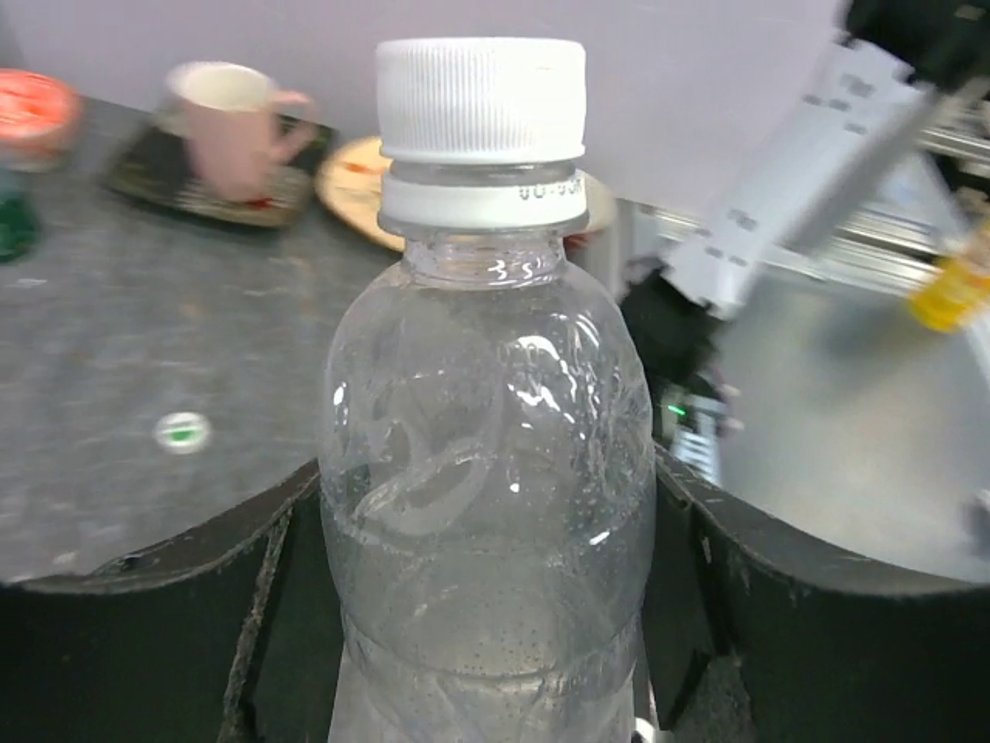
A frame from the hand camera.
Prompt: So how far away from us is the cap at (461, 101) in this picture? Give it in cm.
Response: The cap at (461, 101) sits about 7.4 centimeters away.

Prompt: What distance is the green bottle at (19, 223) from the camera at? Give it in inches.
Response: About 17.9 inches.

